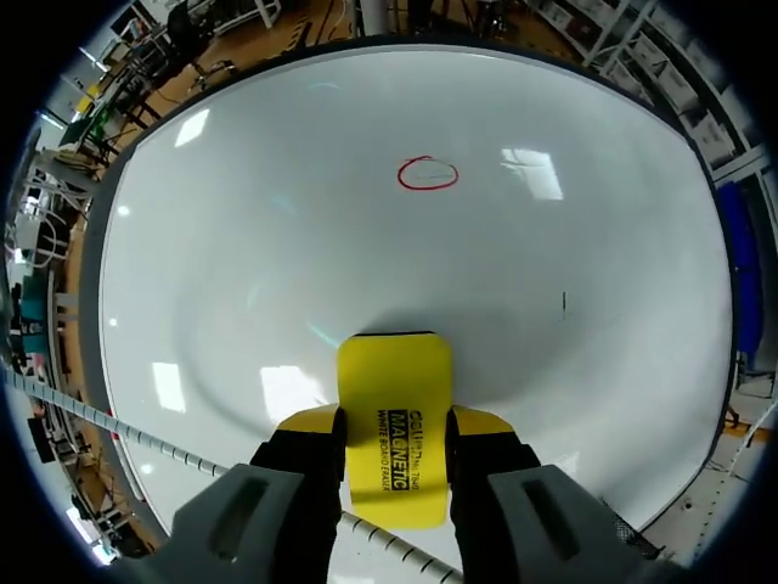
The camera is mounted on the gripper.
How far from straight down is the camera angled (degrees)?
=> 7
